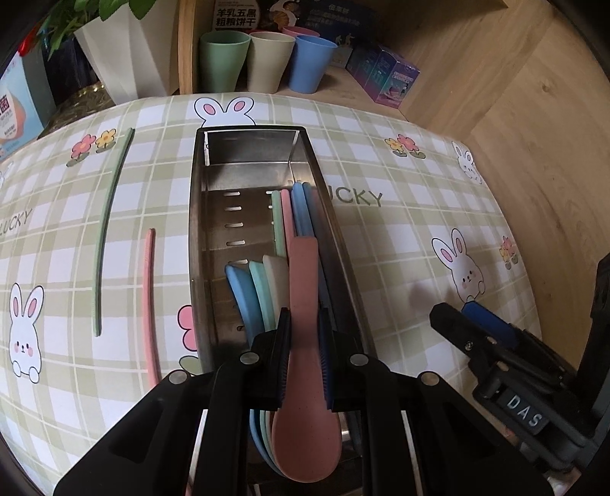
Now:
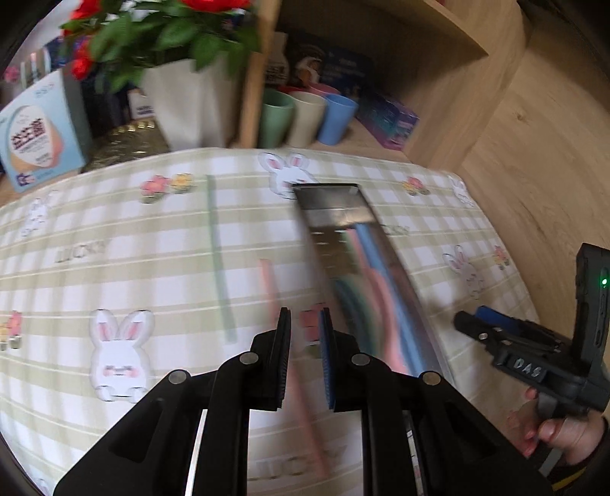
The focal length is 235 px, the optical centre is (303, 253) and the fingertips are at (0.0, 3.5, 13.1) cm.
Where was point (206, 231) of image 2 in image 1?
[106, 194]
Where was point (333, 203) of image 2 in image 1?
[268, 154]
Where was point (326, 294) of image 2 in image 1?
[198, 280]
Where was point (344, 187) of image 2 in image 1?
[286, 131]
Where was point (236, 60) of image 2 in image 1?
out of view
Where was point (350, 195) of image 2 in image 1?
[293, 143]
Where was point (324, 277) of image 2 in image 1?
[196, 255]
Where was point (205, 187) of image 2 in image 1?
[123, 142]
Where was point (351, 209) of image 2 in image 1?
[293, 162]
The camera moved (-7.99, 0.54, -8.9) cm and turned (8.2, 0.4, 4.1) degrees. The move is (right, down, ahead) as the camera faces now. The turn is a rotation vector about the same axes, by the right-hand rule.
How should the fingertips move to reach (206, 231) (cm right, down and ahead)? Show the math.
Match in image 1: (106, 194)
Lens distortion: too large to triangulate
Estimated depth ≈ 25.1 cm
Right of the camera ≈ -10.9 cm
Down from the camera ≈ -2.5 cm
From the fingertips = (right, down, depth) - fingertips = (-10.9, -2.5, 25.1) - (0.0, 3.5, 13.1) = (-10.9, -6.0, 12.0) cm
Between the fingers? no
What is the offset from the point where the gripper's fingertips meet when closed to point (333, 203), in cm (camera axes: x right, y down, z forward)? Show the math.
Match in image 1: (268, 154)
Lens distortion: small
Corrected for the turn = (268, 154) rotated by (-8.2, -0.4, -4.1) degrees = (262, 194)
Disparity in x = 262 - 333 = -71 px
Pixels from centre = 262 - 303 = -41 px
Depth = (focal length · move right - pixels from centre · move ahead) / disparity = (235 · (-7.99) - (-41) · (-8.9)) / (-71) = (-1877.65 - 364.9) / (-71) = -2242.55 / (-71) = 31.6 cm
Right of the camera ≈ 4.1 cm
Down from the camera ≈ -6.9 cm
From the fingertips = (right, down, depth) - fingertips = (4.1, -6.9, 31.6) - (0.0, 3.5, 13.1) = (4.1, -10.4, 18.5) cm
Between the fingers? no
